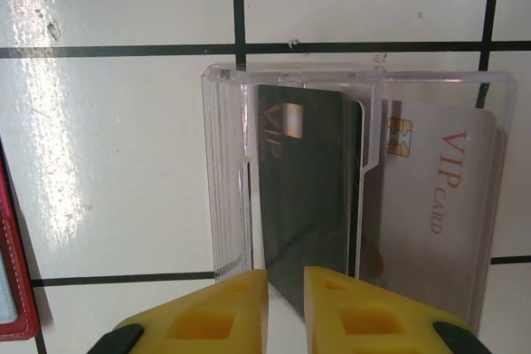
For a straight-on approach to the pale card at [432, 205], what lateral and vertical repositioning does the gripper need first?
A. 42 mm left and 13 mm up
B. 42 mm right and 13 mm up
B.

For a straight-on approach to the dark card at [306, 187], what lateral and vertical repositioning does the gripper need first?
7 mm right and 12 mm up.

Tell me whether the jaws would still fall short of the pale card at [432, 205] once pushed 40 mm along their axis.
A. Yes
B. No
B.

